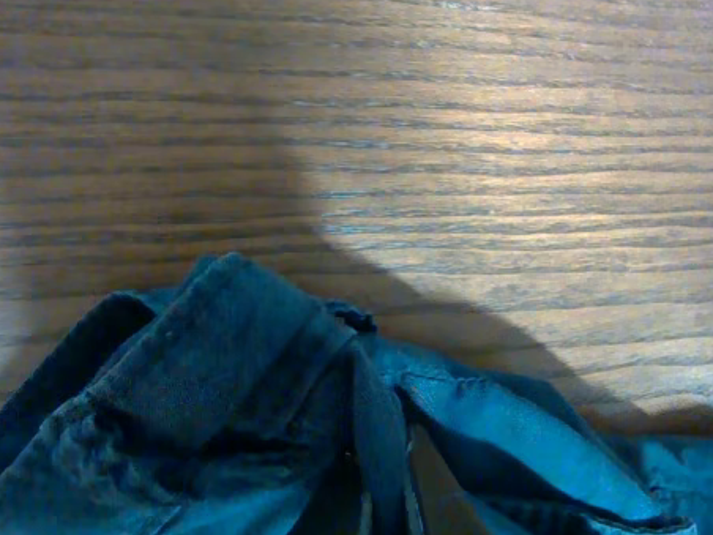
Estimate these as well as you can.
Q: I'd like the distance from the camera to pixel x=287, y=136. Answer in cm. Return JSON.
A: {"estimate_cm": 13}
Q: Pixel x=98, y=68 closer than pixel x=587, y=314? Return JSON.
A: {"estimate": true}
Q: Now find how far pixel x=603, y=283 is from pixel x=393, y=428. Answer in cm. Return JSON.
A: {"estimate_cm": 11}
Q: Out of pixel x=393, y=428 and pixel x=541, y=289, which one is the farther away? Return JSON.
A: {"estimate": "pixel x=541, y=289"}
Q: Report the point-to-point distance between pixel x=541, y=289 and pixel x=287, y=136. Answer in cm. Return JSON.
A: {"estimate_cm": 9}
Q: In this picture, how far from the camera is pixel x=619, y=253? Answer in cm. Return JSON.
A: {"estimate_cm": 16}
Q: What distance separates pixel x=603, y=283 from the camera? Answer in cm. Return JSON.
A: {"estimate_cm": 16}
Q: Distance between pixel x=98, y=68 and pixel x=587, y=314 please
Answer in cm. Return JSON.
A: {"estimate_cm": 15}
